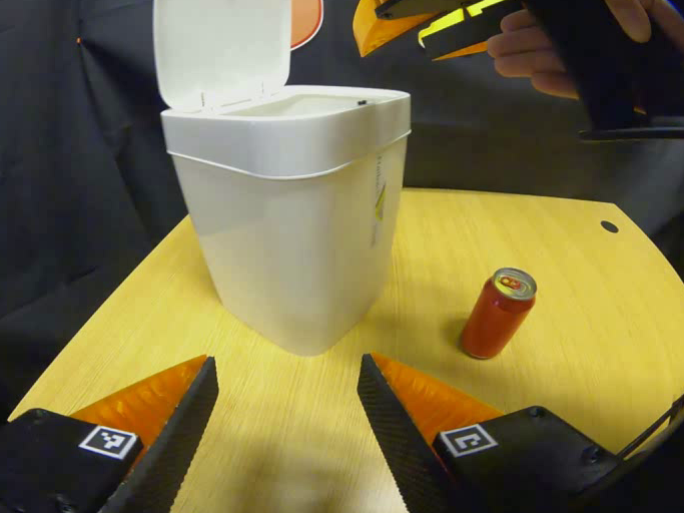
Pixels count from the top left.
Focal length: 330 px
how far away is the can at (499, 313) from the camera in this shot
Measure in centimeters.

29.2 cm.

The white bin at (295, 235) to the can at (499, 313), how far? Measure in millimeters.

220 mm.

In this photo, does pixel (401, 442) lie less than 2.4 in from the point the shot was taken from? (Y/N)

N.

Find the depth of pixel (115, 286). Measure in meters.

0.687 m.

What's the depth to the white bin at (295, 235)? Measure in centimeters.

22.4 cm.

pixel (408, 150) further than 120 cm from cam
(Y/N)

N.

